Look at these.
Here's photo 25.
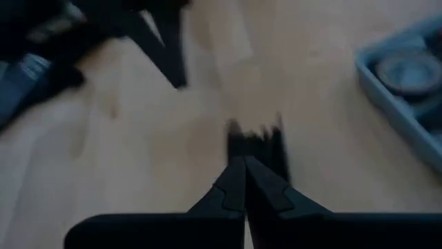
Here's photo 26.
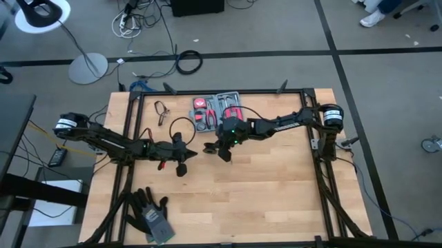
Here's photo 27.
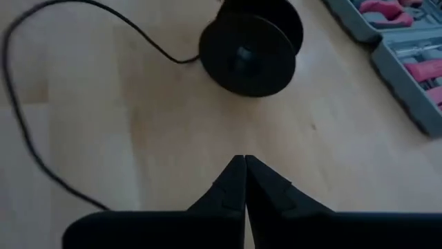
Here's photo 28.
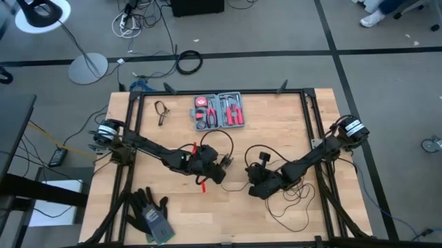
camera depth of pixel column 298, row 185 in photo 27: 164 mm.
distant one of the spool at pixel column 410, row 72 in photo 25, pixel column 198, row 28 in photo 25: Pixel column 198, row 28 in photo 25.
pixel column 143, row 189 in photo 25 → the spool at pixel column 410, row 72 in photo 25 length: 241 mm.
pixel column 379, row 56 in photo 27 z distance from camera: 247 mm.
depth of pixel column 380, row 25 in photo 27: 272 mm.
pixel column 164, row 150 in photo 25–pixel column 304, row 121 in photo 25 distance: 134 mm.
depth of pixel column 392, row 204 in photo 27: 182 mm.
